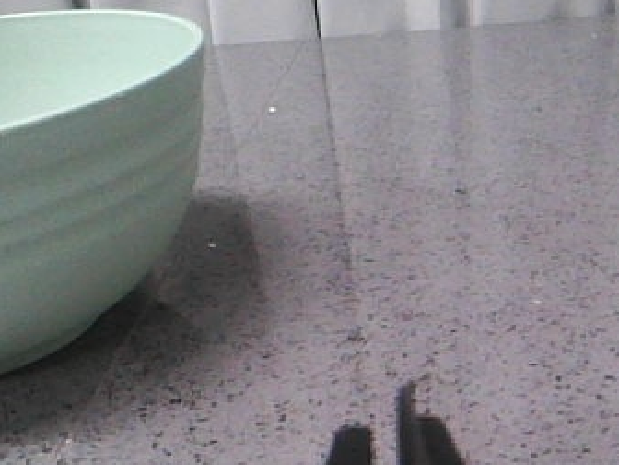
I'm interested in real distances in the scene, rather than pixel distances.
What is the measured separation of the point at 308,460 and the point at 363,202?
0.187 metres

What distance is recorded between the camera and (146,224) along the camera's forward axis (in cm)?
30.0

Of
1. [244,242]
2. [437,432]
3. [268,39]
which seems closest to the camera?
[437,432]

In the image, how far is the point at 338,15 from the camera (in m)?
0.739

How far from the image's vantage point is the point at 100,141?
26.5 centimetres

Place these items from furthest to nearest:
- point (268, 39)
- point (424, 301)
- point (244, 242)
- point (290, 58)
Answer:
point (268, 39) → point (290, 58) → point (244, 242) → point (424, 301)

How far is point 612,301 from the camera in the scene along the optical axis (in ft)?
1.019

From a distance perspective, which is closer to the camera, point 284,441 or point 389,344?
point 284,441

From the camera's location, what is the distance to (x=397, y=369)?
0.290 meters

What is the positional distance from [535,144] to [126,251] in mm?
250

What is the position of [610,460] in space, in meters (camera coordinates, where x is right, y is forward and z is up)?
(0.080, 0.237, -0.061)

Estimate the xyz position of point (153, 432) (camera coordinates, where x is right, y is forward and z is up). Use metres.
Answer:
(-0.046, 0.276, -0.060)

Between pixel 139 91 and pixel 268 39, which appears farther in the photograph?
pixel 268 39

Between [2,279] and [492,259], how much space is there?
181mm

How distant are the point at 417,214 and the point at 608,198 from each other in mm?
84

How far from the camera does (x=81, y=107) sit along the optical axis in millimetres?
256

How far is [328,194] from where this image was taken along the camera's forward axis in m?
0.436

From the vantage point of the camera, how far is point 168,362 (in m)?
0.312

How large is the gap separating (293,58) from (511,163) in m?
0.294

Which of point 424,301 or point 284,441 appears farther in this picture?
point 424,301

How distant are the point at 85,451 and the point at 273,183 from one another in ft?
0.690

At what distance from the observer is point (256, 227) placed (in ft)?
1.342

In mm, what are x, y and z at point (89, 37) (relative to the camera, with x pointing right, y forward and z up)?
(-94, 401, 84)
